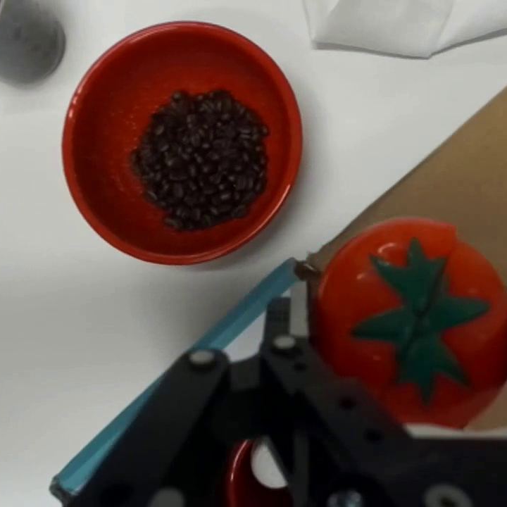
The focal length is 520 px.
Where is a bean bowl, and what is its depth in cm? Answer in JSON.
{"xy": [113, 154], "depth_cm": 37.9}
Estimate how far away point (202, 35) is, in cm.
34.3
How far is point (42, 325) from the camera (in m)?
0.400
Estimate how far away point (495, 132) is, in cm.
22.3
